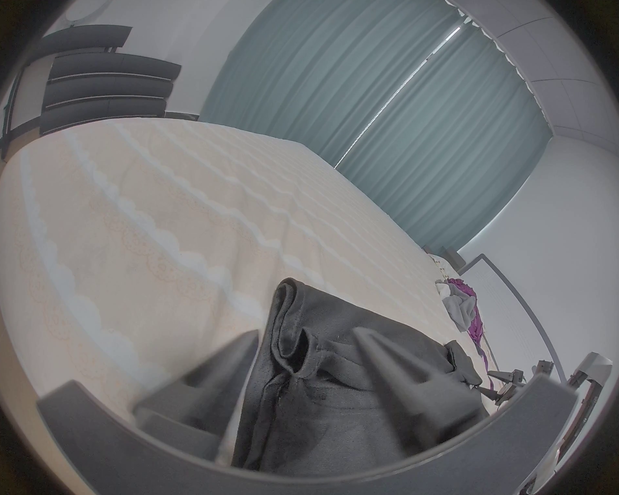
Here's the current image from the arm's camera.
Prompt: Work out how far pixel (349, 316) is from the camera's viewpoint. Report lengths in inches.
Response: approximately 6.8 inches

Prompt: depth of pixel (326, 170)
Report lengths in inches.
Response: approximately 33.3 inches

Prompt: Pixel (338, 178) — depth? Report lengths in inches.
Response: approximately 35.5 inches

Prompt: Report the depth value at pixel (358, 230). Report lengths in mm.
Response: approximately 426 millimetres

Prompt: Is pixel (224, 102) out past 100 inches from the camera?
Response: no

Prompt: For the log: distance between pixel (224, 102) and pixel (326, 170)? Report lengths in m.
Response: approximately 1.635 metres

